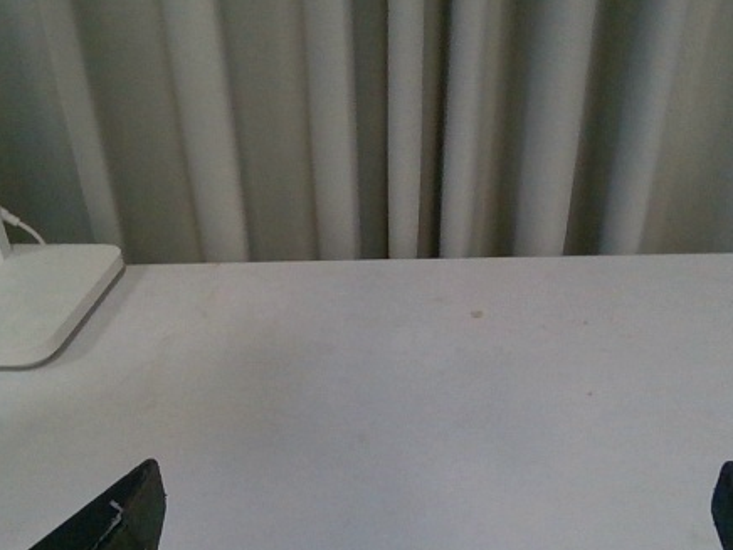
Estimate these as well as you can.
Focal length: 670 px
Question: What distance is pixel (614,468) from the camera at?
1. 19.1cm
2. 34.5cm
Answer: 2. 34.5cm

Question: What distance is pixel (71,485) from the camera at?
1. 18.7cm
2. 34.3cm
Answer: 2. 34.3cm

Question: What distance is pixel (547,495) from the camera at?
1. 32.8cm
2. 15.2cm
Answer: 1. 32.8cm

